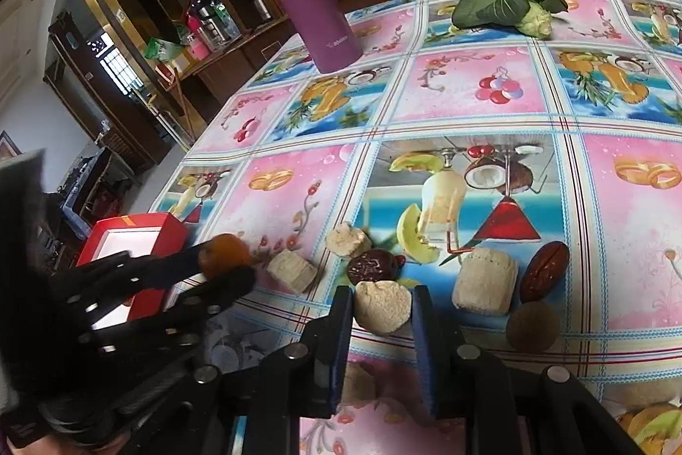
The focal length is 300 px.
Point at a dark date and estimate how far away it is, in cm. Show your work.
Pixel: (372, 267)
Opposite edges: (346, 269), (397, 262)
Size in the image = √((397 − 346)² + (269 − 262)²) = 51 px
Real size ≈ 2.6 cm
Distance from the camera = focal length × real size / size in the image = 300 × 2.6 / 51 = 15.3 cm
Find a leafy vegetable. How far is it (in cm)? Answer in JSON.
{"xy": [510, 5], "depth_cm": 24.2}
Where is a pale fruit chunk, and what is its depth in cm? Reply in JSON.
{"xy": [383, 311], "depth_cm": 11.5}
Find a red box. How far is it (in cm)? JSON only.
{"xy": [139, 231], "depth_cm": 28.2}
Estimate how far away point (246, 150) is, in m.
0.31
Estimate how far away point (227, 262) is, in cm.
17.0
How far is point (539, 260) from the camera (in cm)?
11.7
